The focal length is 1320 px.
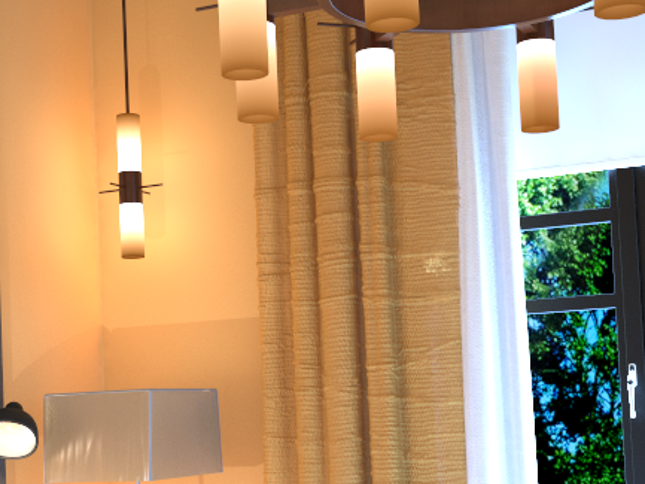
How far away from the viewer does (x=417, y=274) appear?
14.6 feet

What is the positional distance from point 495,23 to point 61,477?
88.4 inches

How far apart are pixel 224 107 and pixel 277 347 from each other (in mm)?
979

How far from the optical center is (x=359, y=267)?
457 centimetres

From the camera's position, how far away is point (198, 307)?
4960mm

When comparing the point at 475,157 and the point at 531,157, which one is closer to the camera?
the point at 475,157

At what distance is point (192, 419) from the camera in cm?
446

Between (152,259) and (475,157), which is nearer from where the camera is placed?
(475,157)

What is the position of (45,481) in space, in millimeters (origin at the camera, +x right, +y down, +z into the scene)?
(-924, 799, 4331)

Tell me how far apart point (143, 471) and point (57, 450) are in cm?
34

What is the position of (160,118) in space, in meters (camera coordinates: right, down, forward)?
(-0.63, -0.47, 5.11)

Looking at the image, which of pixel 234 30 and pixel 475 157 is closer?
pixel 234 30

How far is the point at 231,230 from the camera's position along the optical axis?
4937 mm

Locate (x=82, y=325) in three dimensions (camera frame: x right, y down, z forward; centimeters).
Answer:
(-92, 32, 501)

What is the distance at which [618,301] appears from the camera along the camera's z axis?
459 cm

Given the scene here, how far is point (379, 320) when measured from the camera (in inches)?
175

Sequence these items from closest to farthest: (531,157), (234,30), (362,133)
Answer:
1. (234,30)
2. (362,133)
3. (531,157)

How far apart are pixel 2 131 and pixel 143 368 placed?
1.05 metres

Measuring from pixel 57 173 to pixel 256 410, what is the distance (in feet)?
3.82

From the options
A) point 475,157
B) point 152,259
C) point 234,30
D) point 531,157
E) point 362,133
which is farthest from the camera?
point 152,259

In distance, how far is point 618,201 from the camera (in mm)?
4610

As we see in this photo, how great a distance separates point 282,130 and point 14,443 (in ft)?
4.72

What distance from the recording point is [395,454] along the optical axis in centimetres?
438
